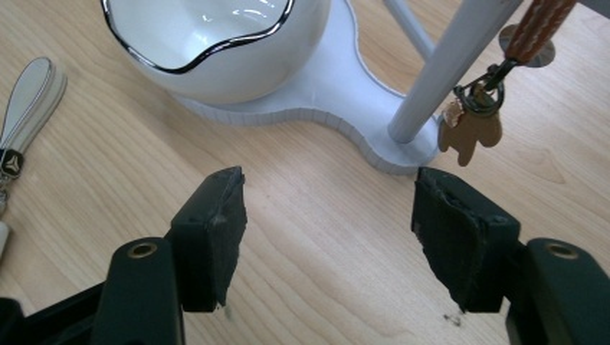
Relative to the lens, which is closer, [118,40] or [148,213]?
[118,40]

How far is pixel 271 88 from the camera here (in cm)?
18.7

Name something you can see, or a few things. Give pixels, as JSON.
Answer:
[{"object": "scalloped white bowl", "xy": [216, 43]}]

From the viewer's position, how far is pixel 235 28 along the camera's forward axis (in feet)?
0.778

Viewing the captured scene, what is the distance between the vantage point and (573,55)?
0.894 feet

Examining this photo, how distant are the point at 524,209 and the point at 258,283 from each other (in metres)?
0.190

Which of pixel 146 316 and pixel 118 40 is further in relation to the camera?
pixel 118 40

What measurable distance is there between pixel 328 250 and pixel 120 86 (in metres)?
0.199

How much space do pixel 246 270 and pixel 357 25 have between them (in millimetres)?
206

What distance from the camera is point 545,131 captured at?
24.3 centimetres

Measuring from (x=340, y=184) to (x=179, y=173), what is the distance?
11.2cm

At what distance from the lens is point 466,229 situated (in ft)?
0.236

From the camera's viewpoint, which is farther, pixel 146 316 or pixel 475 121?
pixel 475 121

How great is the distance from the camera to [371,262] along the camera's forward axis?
200 mm

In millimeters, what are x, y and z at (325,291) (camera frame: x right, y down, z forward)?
(13, 73, 193)

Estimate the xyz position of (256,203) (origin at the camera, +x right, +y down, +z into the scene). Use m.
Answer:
(-0.032, 0.021, 0.211)

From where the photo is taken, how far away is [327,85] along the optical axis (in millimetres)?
232

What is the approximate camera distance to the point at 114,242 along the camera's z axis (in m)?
0.197
